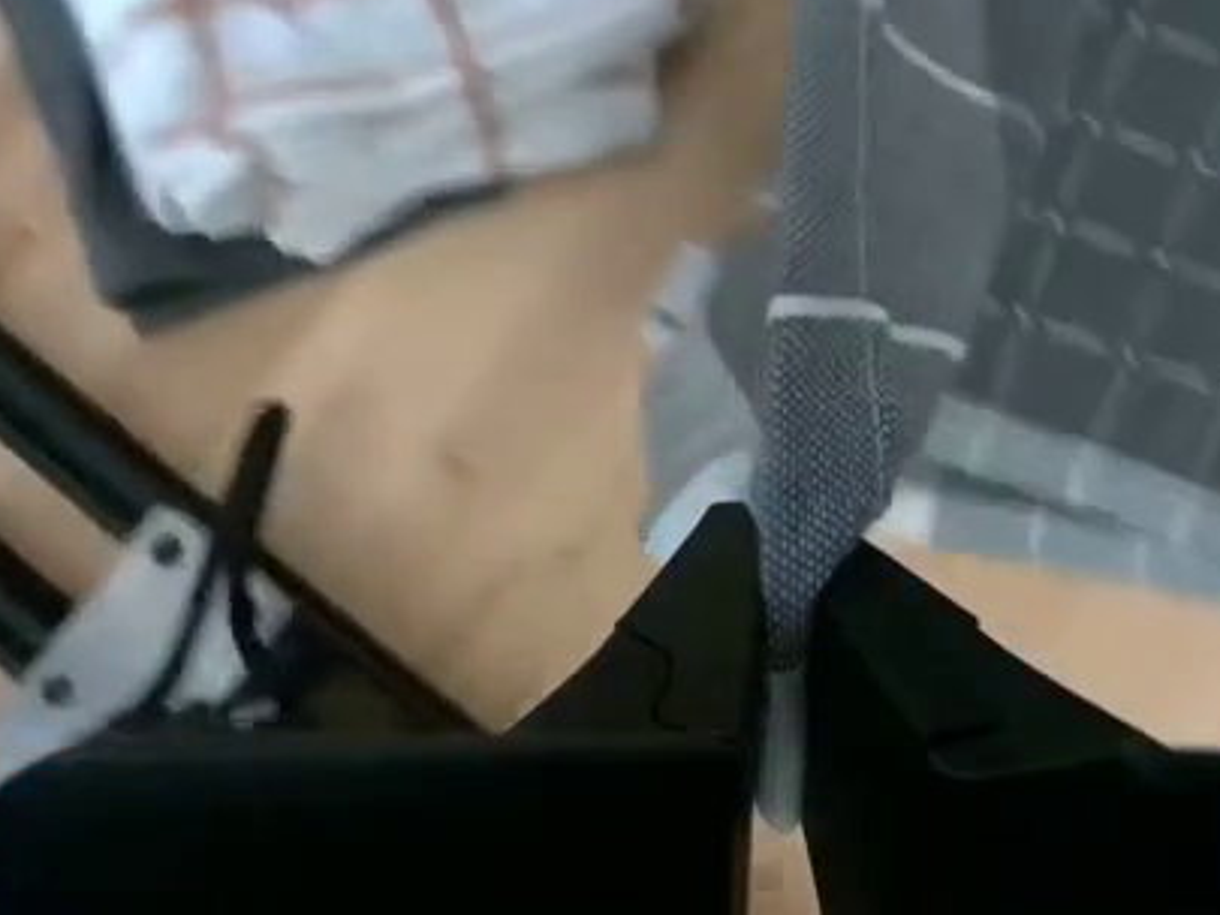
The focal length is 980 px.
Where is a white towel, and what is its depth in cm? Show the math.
Position in the image: (375, 1)
Opposite edges: (91, 46), (658, 46)
Size in the image = 658 - 91 = 567 px
True size: about 15.9 cm
Distance = focal length * true size / size in the image = 980 * 15.9 / 567 = 27.5 cm
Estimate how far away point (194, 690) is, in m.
0.296
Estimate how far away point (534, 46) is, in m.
0.272
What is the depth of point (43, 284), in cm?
31.5
